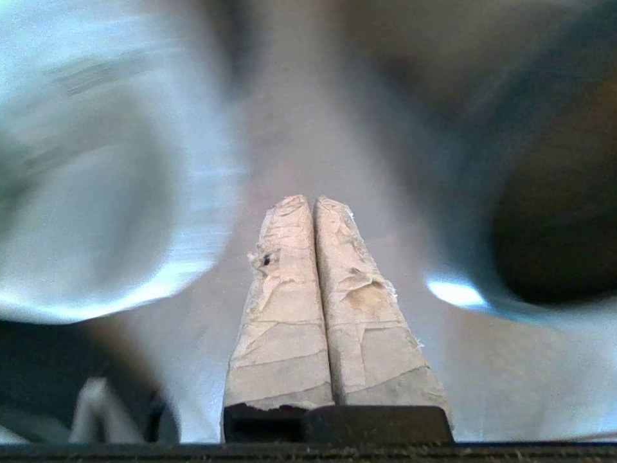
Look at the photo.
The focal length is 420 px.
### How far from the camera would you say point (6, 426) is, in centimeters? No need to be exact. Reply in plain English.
Along the camera's viewing axis, point (6, 426) is 45 cm out.

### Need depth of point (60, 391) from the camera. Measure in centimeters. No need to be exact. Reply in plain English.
The estimated depth of point (60, 391) from the camera is 50 cm.

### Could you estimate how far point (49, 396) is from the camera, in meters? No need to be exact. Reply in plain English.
The camera is separated from point (49, 396) by 0.49 m.

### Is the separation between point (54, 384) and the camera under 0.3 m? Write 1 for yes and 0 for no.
0

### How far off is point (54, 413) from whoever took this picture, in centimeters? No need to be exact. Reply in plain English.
Point (54, 413) is at a depth of 49 cm.

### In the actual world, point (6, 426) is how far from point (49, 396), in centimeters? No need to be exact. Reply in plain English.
distance from point (6, 426) to point (49, 396) is roughly 5 cm

